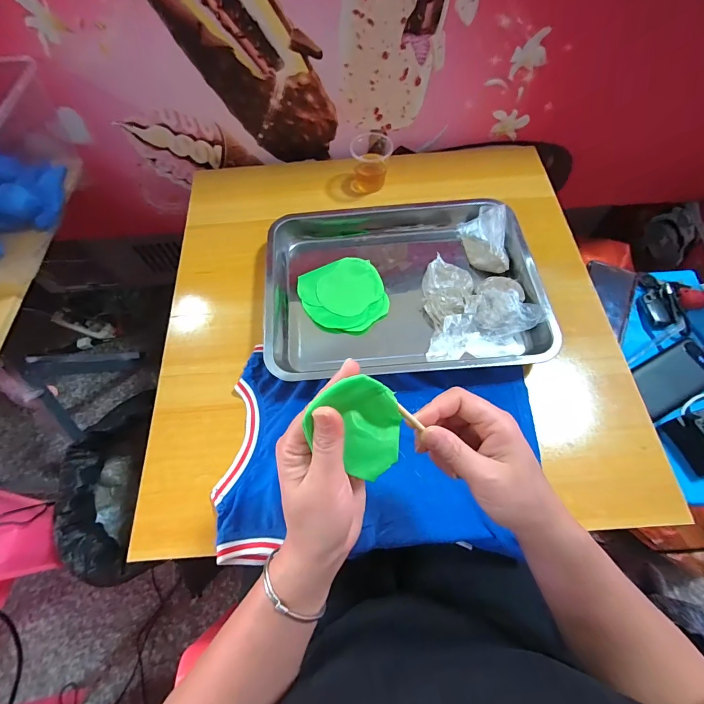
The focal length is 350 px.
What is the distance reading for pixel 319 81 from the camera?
57.2cm

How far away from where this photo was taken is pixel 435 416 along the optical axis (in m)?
0.251

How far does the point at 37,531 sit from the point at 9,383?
264 millimetres

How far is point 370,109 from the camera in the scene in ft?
1.994

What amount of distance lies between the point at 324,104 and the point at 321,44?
0.261 feet

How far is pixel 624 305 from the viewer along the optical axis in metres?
0.607

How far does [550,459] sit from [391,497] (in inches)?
7.91

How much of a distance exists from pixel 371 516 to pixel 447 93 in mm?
673

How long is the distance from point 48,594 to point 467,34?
141.3 cm

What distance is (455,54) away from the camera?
0.558 m

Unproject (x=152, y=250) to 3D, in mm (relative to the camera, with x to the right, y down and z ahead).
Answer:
(-565, -286, 1001)

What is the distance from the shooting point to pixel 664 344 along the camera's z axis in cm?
58.8

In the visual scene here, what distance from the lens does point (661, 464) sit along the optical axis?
41.4 centimetres

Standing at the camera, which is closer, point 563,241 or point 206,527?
point 206,527

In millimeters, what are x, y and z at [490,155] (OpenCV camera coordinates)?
(264, -376, 677)

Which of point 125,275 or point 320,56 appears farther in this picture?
point 125,275

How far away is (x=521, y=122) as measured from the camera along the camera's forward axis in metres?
0.661

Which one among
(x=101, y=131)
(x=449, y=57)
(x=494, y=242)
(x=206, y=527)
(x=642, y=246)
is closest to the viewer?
(x=206, y=527)

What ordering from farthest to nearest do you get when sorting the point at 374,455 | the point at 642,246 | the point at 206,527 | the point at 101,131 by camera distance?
the point at 642,246
the point at 101,131
the point at 206,527
the point at 374,455

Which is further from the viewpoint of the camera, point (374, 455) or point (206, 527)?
point (206, 527)

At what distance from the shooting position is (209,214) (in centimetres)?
60.4

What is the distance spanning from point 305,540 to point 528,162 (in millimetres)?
712

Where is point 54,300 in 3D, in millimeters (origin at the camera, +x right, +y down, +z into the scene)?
(-956, -165, 1138)
